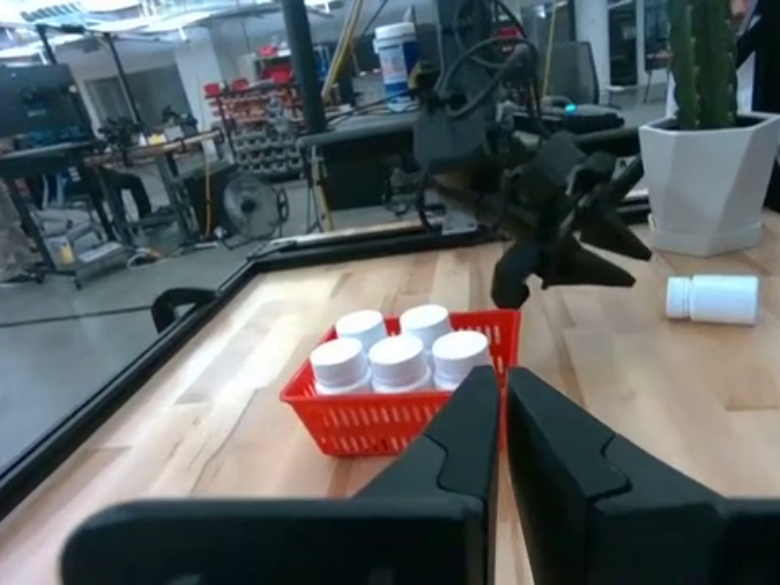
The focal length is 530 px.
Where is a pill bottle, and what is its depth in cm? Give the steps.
Location: (460, 351)
Endpoints: (435, 362), (491, 359)
Apparent size = √((491 - 435)² + (362 - 359)²) = 56 px
Actual size ≈ 3.5 cm
Distance = focal length · actual size / apparent size = 530 · 3.5 / 56 = 33.1 cm
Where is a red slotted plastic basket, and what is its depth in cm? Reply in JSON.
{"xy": [359, 424], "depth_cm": 33.5}
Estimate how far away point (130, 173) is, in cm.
346.8
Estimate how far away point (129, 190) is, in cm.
359.6
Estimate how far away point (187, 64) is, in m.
3.569
